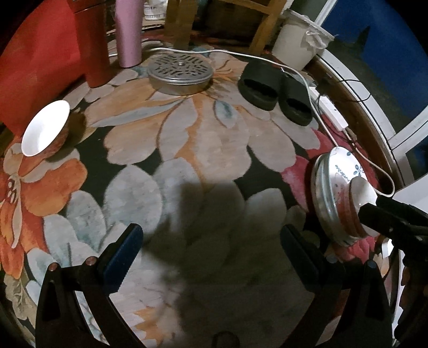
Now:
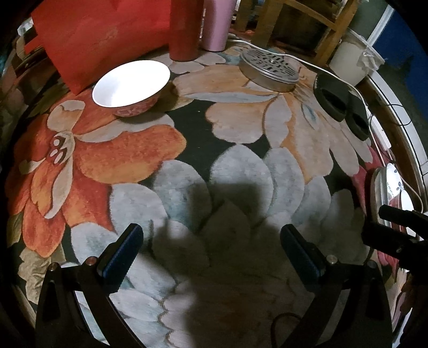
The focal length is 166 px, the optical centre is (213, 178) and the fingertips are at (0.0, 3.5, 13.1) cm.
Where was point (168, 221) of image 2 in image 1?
[78, 243]
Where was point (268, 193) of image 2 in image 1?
[157, 211]
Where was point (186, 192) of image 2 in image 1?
[87, 218]
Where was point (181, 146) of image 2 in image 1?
[83, 177]
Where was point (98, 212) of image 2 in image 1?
[39, 239]
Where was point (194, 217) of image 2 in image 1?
[94, 238]
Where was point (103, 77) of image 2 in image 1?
[30, 123]
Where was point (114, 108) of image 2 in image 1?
[33, 156]
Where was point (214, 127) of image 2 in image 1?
[109, 153]
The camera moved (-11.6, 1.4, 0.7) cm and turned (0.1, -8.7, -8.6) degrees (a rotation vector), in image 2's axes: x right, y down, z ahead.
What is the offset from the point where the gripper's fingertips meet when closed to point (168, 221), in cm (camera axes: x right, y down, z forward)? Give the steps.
In image 1: (78, 243)
Lens distortion: too large to triangulate
Estimated depth ≈ 17.1 cm
Right of the camera ≈ -4.9 cm
Down from the camera ≈ 4.6 cm
Offset = (right, down, depth) − fingertips = (-4.9, 4.6, 17.1) − (0.0, 3.5, 13.1) = (-4.9, 1.1, 4.0) cm
If I closed now, would that point be between the fingertips? no
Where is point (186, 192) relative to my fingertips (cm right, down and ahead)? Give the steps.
In image 1: (87, 218)
Lens distortion: too large to triangulate
Estimated depth ≈ 18.6 cm
Right of the camera = (x − centre x) × depth / focal length = (186 − 213) × 18.6 / 166 = -3.0 cm
Down from the camera = (y − centre y) × depth / focal length = (192 − 178) × 18.6 / 166 = 1.6 cm
Offset = (right, down, depth) − fingertips = (-3.0, 1.6, 18.6) − (0.0, 3.5, 13.1) = (-3.0, -1.9, 5.5) cm
If I closed now, would that point be between the fingertips? no
